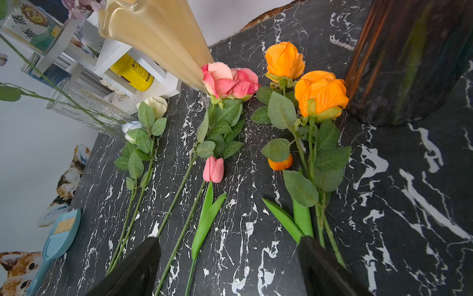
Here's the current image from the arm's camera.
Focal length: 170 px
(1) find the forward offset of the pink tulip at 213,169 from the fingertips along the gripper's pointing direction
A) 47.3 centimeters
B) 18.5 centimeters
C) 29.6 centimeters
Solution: B) 18.5 centimeters
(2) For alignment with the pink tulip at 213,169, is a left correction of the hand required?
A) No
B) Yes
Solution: B) Yes
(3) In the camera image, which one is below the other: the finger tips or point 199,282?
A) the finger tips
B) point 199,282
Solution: B) point 199,282
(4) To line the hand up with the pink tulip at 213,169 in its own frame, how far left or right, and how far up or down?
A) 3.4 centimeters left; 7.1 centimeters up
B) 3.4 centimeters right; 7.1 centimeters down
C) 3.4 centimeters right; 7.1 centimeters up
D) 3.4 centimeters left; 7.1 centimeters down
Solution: D) 3.4 centimeters left; 7.1 centimeters down
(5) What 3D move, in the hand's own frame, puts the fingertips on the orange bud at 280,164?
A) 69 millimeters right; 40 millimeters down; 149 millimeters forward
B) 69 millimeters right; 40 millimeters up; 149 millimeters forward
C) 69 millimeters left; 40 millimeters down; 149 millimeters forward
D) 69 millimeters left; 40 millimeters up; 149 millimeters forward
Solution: A) 69 millimeters right; 40 millimeters down; 149 millimeters forward
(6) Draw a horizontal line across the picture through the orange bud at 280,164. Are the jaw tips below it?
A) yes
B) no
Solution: A) yes
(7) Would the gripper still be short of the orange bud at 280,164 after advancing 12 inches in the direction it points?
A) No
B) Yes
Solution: A) No
